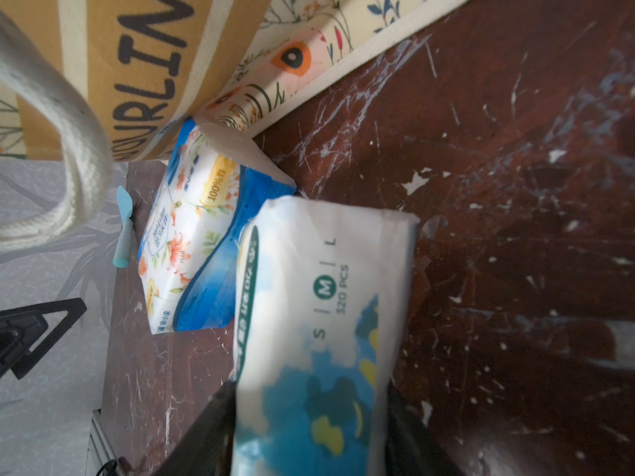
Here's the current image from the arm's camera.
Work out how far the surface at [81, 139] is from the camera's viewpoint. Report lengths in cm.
8.6 centimeters
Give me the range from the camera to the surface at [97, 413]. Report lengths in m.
0.579 meters
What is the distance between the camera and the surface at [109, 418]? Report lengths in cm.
49.5 centimeters
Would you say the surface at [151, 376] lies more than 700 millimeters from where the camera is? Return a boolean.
false
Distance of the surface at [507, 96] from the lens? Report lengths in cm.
11.5 centimeters
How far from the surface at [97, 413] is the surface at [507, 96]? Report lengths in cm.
85.7 centimeters
